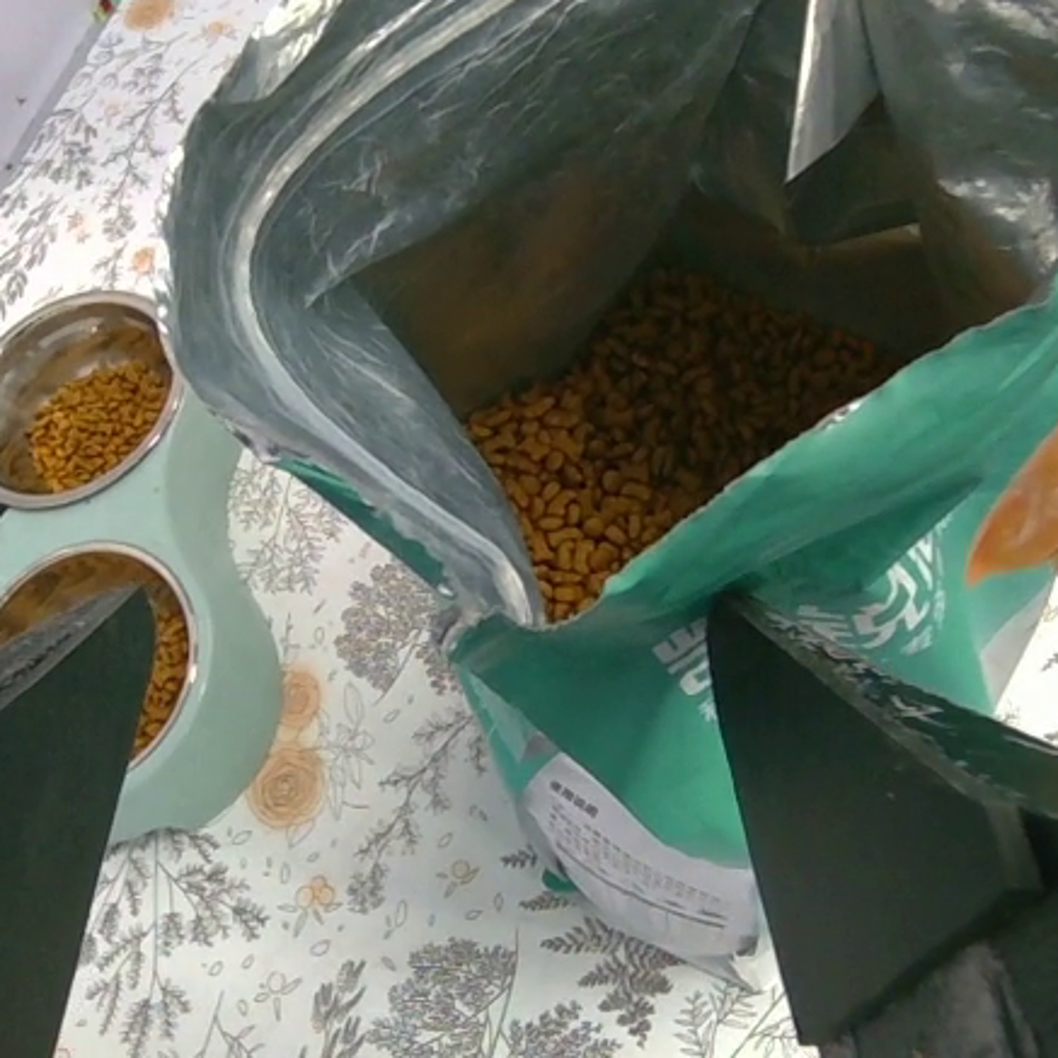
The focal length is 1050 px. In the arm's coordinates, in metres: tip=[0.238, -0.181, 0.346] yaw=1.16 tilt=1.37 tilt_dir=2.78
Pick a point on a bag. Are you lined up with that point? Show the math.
Bag: pixel (867, 102)
Spot straight below the gripper: (632, 893)
Offset right in the picture ≈ 0.084 m
Offset up in the picture ≈ 0.113 m
Picture right, in the arm's axes = (cos(yaw), sin(yaw)) = (cos(1.16), sin(1.16)) = (0.399, 0.917)
Picture up, in the arm's axes = (-sin(yaw), cos(yaw)) = (-0.917, 0.399)
Move = offset right · picture right + offset up · picture up = 0.084 · (0.399, 0.917) + 0.113 · (-0.917, 0.399) = (-0.070, 0.122) m
Target = tip + move = (0.238, -0.181) + (-0.070, 0.122) = (0.168, -0.059) m
Length of the move = √((-0.070)² + 0.122²) = 0.141 m
Lined up (within 0.02 m)? 0.141 ≥ 0.02, so no
